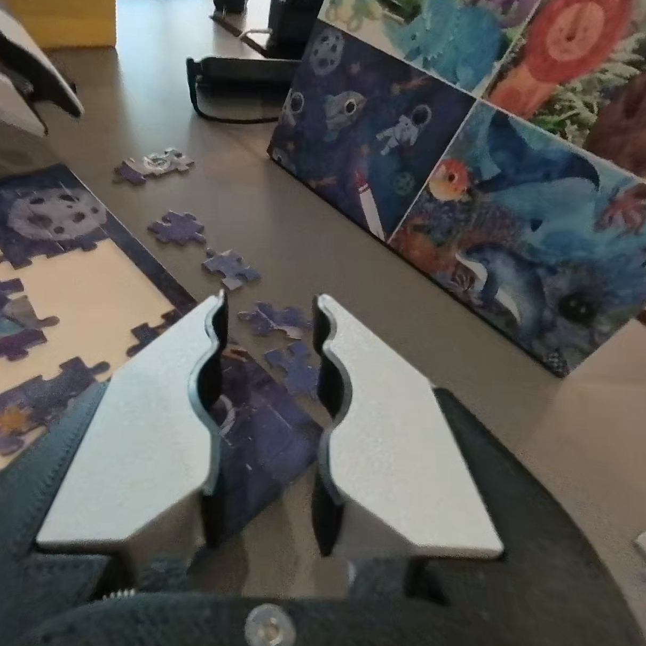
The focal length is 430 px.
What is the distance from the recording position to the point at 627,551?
0.736 ft

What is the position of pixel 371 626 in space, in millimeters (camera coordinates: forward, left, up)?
(50, -5, -36)

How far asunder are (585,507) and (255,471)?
0.556 feet

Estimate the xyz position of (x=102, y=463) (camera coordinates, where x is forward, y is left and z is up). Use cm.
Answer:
(7.0, 3.9, -2.4)

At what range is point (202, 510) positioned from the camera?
0.067 m

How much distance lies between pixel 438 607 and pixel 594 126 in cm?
28.6

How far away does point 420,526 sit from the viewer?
0.220ft

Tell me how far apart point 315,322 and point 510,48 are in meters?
0.247

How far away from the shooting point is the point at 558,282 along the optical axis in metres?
0.284

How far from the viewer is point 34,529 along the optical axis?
0.059m

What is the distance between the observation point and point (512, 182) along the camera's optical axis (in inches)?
11.39

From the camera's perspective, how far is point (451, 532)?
67 mm

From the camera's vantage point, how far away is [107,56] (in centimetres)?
46.8

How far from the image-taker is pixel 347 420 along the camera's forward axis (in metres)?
0.085

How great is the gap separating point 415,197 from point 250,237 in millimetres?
124

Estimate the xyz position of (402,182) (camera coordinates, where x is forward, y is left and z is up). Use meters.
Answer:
(0.330, -0.055, 0.103)
